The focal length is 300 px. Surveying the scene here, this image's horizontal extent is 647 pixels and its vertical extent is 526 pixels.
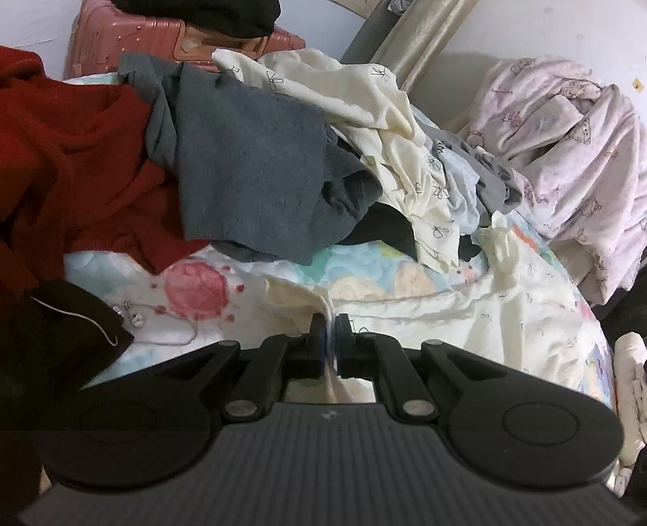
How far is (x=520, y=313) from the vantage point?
1.034 ft

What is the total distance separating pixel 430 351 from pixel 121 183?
20.1 centimetres

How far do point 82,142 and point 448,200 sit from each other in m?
0.398

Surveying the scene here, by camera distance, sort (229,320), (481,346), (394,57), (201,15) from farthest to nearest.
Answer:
(394,57) → (201,15) → (481,346) → (229,320)

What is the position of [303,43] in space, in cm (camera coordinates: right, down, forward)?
(-4.8, -41.9, 50.9)

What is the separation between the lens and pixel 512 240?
411mm

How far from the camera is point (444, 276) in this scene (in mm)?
311

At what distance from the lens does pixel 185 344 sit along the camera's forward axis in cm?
14.7

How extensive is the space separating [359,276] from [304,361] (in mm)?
155

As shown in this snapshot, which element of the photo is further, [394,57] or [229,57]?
[394,57]

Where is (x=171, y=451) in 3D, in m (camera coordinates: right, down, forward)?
(-0.030, 0.039, 0.043)

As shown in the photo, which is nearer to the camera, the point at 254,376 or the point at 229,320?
the point at 254,376

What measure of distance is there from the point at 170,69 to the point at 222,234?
0.197 meters

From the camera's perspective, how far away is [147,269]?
0.532ft

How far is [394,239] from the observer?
293mm

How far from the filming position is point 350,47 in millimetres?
1019

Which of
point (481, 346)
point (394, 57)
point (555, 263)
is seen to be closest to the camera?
point (481, 346)

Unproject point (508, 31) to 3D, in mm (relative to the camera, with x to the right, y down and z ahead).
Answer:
(804, -975, 890)

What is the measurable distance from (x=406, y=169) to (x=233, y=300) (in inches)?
9.26

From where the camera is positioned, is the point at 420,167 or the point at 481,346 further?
the point at 420,167

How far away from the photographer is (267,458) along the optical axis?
0.149ft

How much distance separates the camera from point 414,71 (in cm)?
101.4

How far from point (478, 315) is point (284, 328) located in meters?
0.208
